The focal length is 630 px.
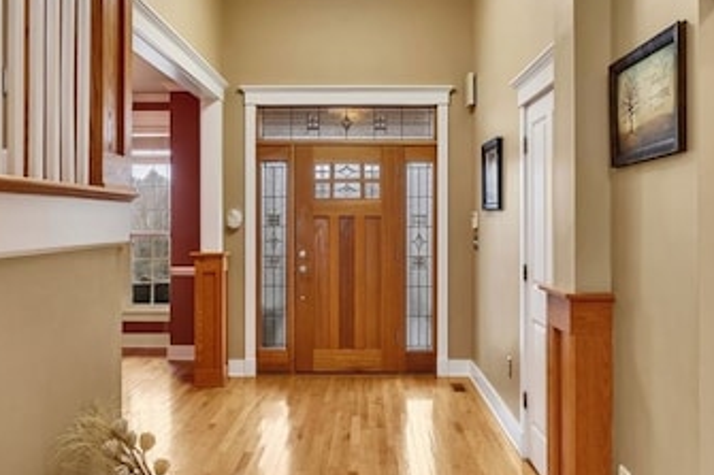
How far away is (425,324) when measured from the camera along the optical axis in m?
5.82

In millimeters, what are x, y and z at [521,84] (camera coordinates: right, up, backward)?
(1010, 945, -3803)

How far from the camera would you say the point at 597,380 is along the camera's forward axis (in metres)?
2.42

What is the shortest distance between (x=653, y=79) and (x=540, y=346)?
187 centimetres

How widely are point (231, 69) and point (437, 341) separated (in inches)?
123

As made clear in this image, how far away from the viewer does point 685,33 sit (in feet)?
6.06

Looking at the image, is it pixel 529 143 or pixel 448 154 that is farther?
pixel 448 154

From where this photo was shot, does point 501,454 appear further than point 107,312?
Yes

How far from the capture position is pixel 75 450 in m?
2.05

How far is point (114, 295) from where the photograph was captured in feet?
7.91

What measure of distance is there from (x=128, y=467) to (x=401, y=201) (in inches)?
156

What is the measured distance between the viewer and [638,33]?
2.20 metres

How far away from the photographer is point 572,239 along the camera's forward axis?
2.46 meters

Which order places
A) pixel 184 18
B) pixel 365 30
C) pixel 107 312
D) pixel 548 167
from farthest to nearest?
pixel 365 30 > pixel 184 18 > pixel 548 167 > pixel 107 312

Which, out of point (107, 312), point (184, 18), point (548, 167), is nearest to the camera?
point (107, 312)

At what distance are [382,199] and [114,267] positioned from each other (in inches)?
142

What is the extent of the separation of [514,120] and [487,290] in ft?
5.14

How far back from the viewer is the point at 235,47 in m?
5.68

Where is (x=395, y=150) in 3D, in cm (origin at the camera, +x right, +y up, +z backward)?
(36, 81, -577)

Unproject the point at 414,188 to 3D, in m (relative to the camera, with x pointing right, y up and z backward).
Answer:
(0.54, 0.46, -5.78)

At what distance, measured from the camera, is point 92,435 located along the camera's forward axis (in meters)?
2.10

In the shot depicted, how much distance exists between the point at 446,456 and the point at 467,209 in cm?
255

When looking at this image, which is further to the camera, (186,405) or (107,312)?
(186,405)
